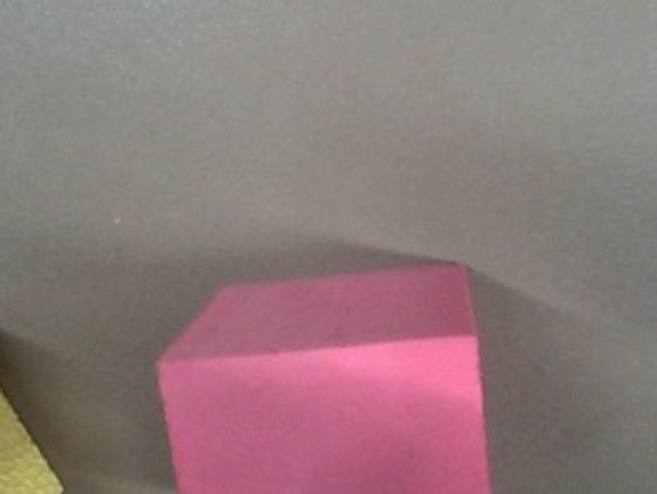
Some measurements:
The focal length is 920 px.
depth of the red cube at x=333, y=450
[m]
0.171 metres.

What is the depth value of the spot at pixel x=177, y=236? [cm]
22.6 centimetres.

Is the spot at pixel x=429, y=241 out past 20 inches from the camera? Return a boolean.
False

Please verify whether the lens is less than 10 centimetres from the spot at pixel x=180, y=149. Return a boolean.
False

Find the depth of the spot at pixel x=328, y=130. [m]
0.217 metres.

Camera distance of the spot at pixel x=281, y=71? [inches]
8.5 inches.

